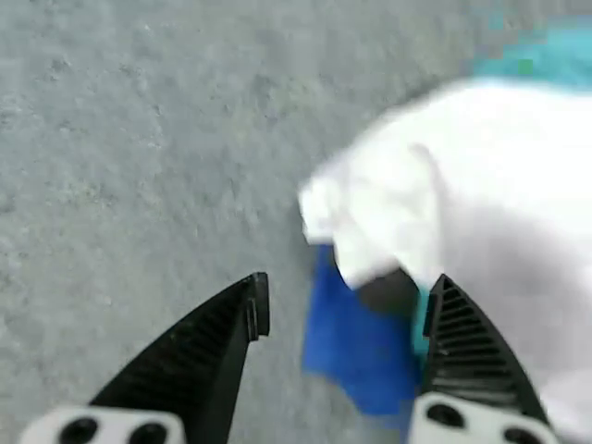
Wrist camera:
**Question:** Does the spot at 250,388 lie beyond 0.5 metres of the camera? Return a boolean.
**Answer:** false

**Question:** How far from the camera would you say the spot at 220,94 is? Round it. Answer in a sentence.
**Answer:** From the viewpoint of this photo, the spot at 220,94 is 0.25 metres away.

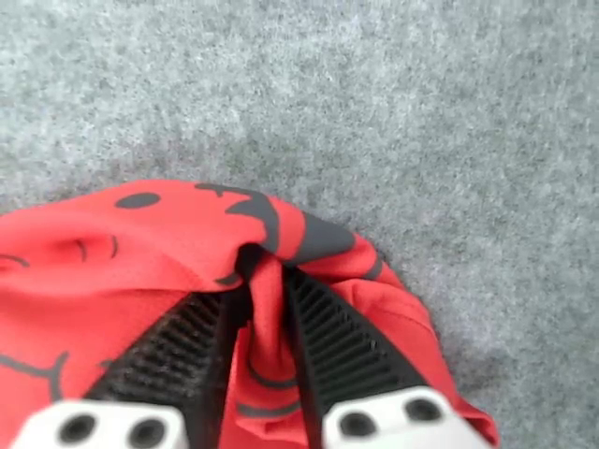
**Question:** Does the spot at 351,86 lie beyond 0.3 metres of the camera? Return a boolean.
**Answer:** false

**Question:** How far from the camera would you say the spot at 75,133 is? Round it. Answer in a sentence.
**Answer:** From the viewpoint of this photo, the spot at 75,133 is 0.15 metres away.

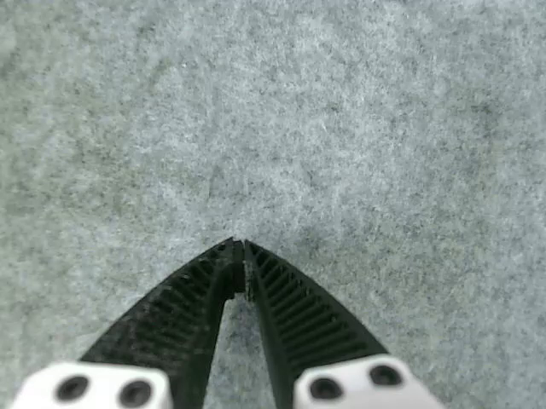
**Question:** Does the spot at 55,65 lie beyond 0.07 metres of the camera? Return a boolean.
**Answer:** true

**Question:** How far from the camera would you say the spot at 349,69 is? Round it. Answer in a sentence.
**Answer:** From the viewpoint of this photo, the spot at 349,69 is 0.15 metres away.

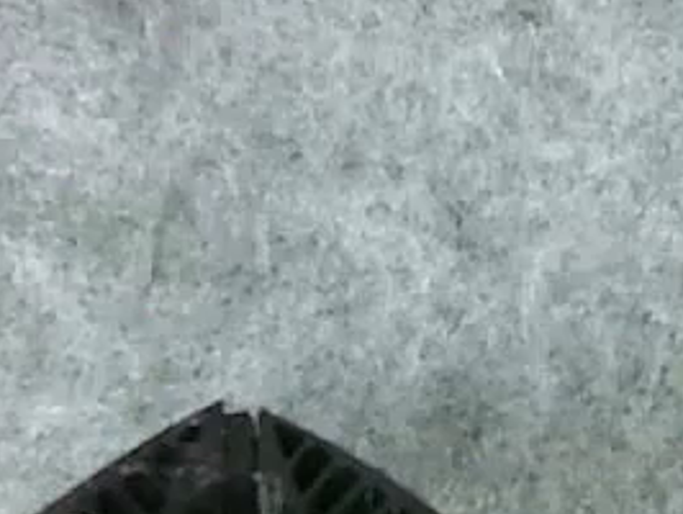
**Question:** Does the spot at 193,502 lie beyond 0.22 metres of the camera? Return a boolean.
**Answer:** false

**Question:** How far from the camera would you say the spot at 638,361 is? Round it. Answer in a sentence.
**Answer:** From the viewpoint of this photo, the spot at 638,361 is 0.15 metres away.

